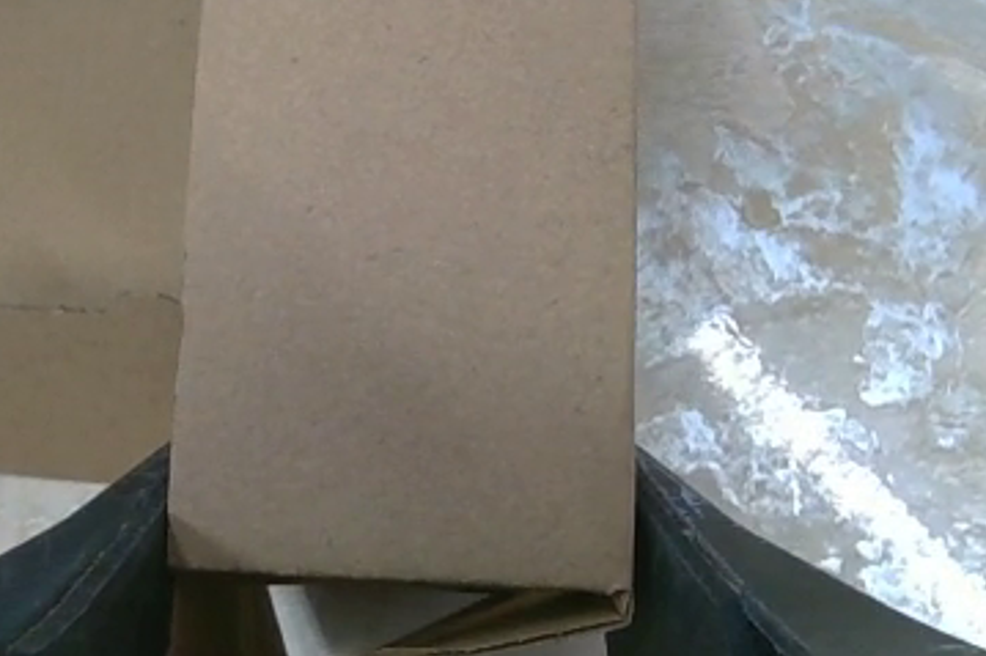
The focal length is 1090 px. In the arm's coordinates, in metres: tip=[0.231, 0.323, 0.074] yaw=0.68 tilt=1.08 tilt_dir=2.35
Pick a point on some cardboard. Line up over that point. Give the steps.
Cardboard: at (402, 410)
Spot straight below the gripper: (404, 462)
Error right in the image ≈ 0.008 m
Error up in the image ≈ 0.003 m
Image right, in the arm's axes = (cos(yaw), sin(yaw)) = (cos(0.68), sin(0.68)) = (0.778, 0.629)
Image up, in the arm's axes = (-sin(yaw), cos(yaw)) = (-0.629, 0.778)
Move = error right * image right + error up * image up = 0.008 * (0.778, 0.629) + 0.003 * (-0.629, 0.778) = (0.004, 0.007) m
Target = tip + move = (0.231, 0.323) + (0.004, 0.007) = (0.235, 0.330) m
Distance to move = sqrt(0.004^2 + 0.007^2) = 0.008 m
Lined up before moving (within 0.02 m)? 0.008 < 0.02, so yes
